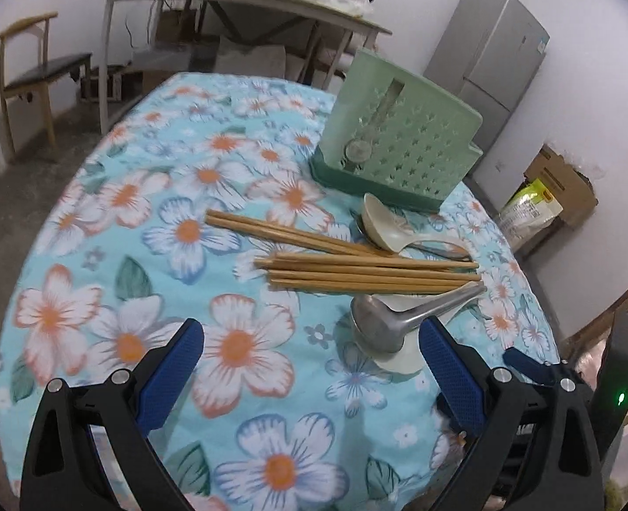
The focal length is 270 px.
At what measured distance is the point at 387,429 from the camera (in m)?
0.131

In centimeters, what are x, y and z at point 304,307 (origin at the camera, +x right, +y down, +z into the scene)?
(-0.6, 3.3, 16.7)

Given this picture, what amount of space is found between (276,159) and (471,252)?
0.254 m

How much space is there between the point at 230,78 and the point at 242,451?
0.503 metres

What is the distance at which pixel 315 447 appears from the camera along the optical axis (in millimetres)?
115

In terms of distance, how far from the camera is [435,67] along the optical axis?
1665 millimetres

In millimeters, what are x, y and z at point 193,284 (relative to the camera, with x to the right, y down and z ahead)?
(-72, 17, 148)

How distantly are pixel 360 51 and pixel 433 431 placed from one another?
309mm

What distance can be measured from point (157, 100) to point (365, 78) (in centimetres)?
29.2

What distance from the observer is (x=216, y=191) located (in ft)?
0.640

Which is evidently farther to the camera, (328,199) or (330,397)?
(328,199)

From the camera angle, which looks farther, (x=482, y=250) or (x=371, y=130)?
(x=482, y=250)

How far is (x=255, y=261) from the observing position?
0.172 meters

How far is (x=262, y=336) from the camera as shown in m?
0.146

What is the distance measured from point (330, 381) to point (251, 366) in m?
0.046

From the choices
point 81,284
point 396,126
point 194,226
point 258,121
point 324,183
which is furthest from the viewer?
point 258,121

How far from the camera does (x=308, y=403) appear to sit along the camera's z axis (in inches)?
5.10

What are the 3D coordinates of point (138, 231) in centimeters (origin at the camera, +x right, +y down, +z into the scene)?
(-11.6, -1.5, 15.1)

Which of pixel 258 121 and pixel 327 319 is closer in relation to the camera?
pixel 327 319

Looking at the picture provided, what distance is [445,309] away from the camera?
205 millimetres

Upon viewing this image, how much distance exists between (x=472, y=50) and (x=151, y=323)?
7.444ft

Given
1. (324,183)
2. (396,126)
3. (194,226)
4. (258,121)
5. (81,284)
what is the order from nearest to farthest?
1. (81,284)
2. (194,226)
3. (396,126)
4. (324,183)
5. (258,121)

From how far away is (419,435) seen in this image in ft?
0.436
